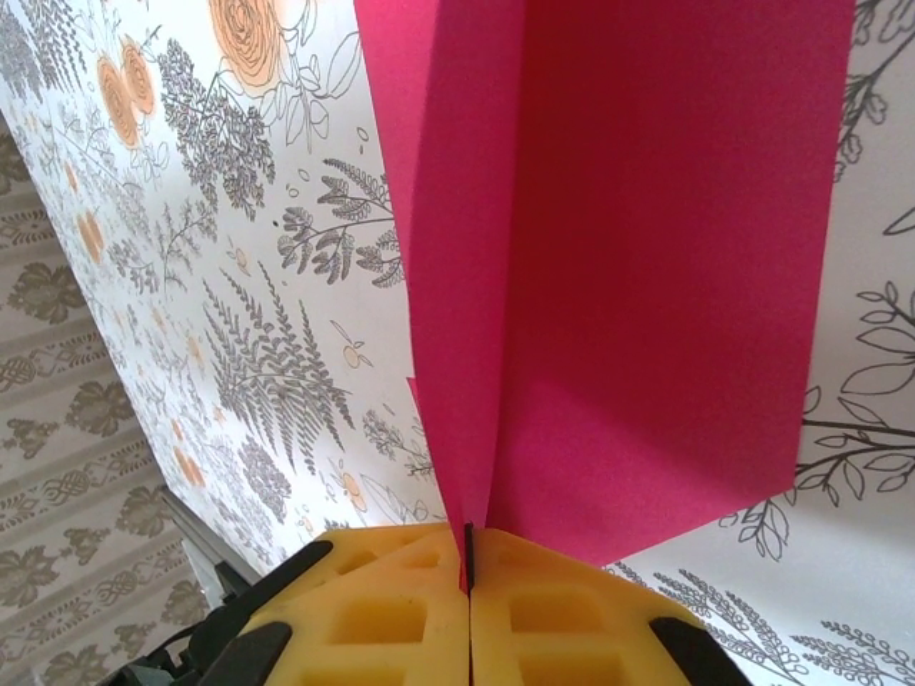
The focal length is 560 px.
Need to align with the pink sheet near <611, 167>: what's my horizontal and vertical correction in centimetres? A rough figure will do. Return JSON. Positive means right and down. -> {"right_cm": 2, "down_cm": -6}
Estimate how much forward motion is left before the fingertips come level with the pink sheet near <611, 167>. In centimetres, please. A rough figure will do. Return JSON. -> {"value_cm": 2}
